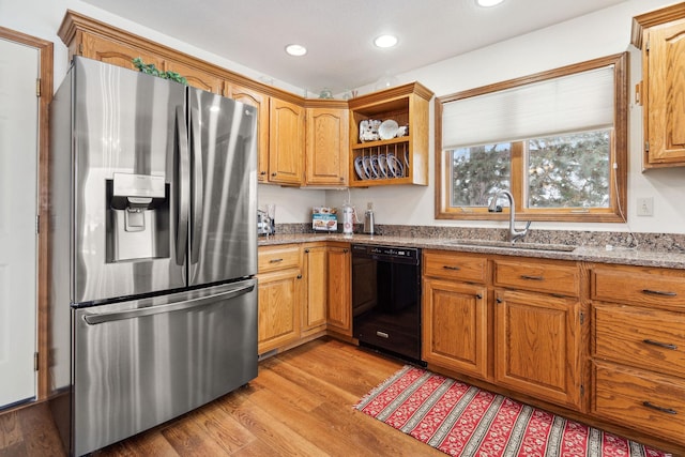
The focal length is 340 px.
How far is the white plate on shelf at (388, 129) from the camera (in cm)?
313.3
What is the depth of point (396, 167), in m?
3.06
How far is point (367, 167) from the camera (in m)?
3.21
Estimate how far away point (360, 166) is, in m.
3.23
